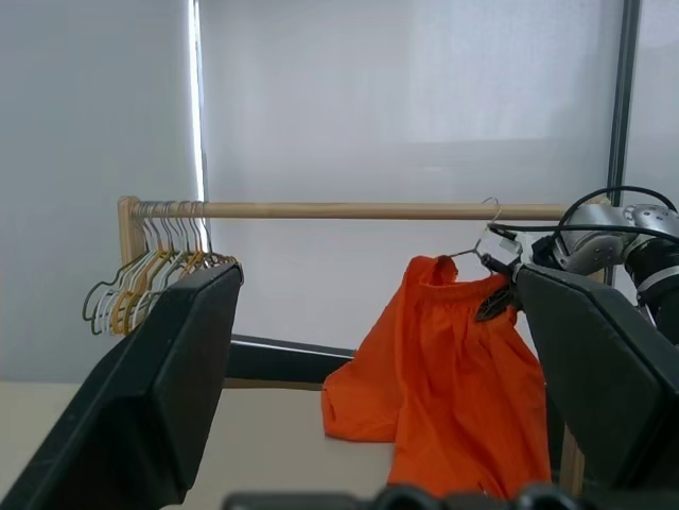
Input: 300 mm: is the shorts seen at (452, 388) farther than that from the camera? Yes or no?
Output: yes
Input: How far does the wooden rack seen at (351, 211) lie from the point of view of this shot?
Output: Approximately 678 mm.
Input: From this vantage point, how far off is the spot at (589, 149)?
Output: 1097 mm or so.
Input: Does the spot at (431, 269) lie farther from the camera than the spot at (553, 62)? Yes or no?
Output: no
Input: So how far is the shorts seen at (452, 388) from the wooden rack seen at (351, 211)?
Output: Around 309 mm.
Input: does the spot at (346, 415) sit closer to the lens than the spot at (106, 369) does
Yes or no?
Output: no
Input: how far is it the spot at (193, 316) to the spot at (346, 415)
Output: About 563 mm.
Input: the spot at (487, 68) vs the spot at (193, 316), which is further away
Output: The farther one is the spot at (487, 68).
